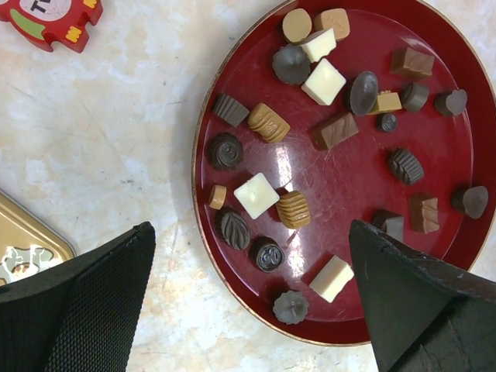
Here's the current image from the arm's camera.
[request] If an object at the centre and the brown block at (411, 65) were listed from left to right, would the brown block at (411, 65) be listed before or after the centre object?
[reply] after
[request] Does the red plate at (346, 181) appear somewhere other than right of the photo's centre?
[reply] no
